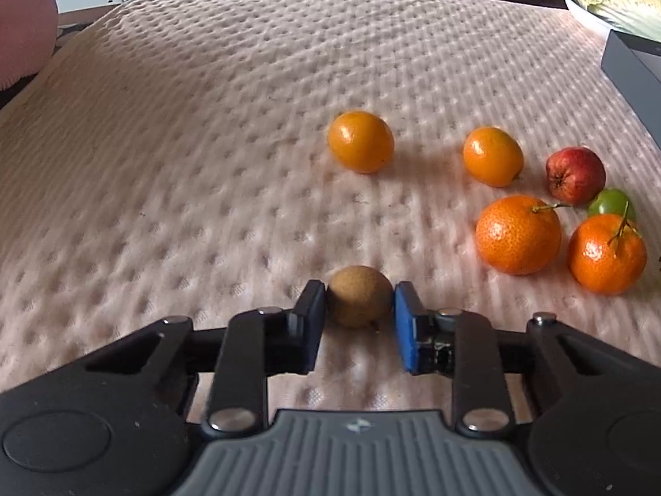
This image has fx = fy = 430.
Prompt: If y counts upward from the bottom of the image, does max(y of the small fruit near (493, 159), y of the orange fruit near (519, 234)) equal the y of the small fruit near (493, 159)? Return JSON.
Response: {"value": "yes"}

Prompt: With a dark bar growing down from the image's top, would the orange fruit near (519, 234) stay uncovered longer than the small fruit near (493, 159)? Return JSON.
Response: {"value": "yes"}

